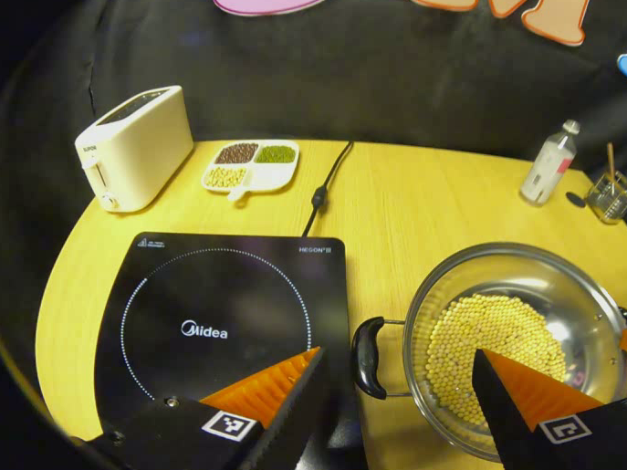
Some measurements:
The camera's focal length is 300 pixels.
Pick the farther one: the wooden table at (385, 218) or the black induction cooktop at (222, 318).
wooden table
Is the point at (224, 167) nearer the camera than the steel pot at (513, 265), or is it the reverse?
steel pot at (513, 265)
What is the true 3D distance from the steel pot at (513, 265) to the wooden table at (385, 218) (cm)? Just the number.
18.8
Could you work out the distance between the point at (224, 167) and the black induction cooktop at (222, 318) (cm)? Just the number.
32.3
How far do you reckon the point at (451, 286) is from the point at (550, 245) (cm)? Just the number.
24.6
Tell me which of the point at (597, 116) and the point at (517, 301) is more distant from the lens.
point at (597, 116)
